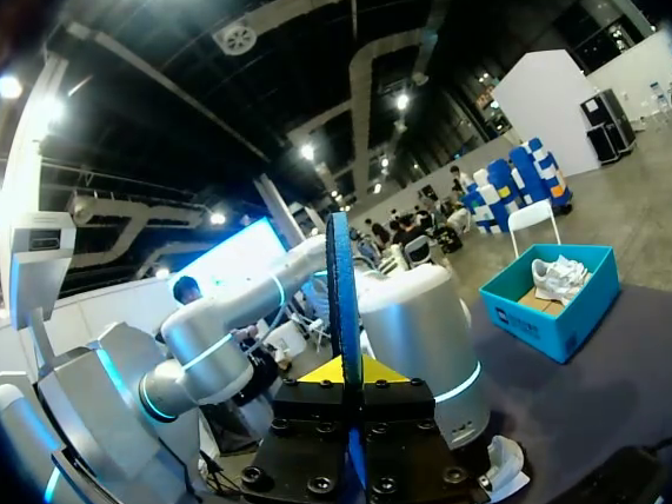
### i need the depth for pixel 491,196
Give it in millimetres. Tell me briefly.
The estimated depth of pixel 491,196 from the camera is 3670mm.

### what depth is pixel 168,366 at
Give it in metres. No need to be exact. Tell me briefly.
Pixel 168,366 sits 0.38m from the camera.

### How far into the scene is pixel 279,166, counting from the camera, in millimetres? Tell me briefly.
Relative to the camera, pixel 279,166 sits at a depth of 5900mm.

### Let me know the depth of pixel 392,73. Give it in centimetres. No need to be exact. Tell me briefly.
Pixel 392,73 has a depth from the camera of 457cm.

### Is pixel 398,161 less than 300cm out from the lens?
No

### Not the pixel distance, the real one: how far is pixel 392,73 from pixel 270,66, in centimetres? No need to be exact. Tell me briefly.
The actual distance between pixel 392,73 and pixel 270,66 is close to 291cm.

